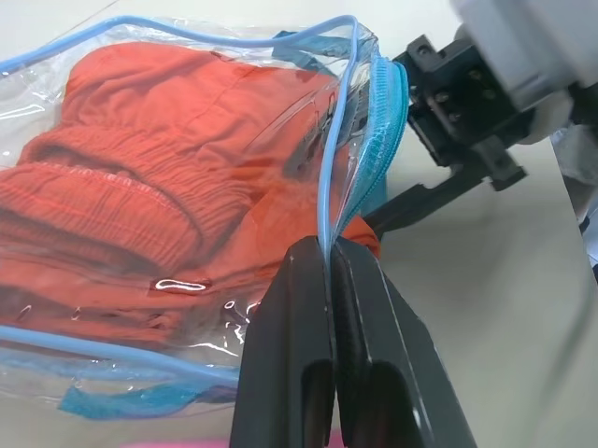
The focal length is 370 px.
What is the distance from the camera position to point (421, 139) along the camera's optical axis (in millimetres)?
168

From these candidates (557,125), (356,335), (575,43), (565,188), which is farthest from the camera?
(565,188)

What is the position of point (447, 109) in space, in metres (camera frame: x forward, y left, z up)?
(0.152, -0.061, 0.048)

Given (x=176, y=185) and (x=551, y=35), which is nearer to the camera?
(x=551, y=35)

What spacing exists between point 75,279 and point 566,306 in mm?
233

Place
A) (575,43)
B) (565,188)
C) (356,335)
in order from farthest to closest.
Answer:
(565,188) → (575,43) → (356,335)

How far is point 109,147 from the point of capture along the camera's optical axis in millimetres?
166

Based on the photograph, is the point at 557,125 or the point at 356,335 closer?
the point at 356,335

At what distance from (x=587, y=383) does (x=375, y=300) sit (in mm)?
169

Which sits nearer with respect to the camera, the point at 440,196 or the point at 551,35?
the point at 551,35

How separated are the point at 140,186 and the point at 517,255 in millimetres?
198

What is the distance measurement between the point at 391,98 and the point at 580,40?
0.170 feet

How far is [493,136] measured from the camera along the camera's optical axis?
0.150m

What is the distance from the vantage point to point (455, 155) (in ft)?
0.524

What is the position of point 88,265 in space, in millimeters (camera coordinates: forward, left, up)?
(138, 79, -15)

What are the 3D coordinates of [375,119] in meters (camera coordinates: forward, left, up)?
(0.106, -0.022, 0.031)

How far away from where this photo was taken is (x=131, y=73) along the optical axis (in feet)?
0.652

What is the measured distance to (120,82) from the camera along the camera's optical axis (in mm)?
194

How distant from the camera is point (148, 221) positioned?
143 mm

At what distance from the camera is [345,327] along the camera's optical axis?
0.221 feet

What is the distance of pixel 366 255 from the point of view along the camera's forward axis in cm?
7.9

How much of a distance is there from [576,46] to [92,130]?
0.190 m

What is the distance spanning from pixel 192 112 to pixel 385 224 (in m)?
0.115
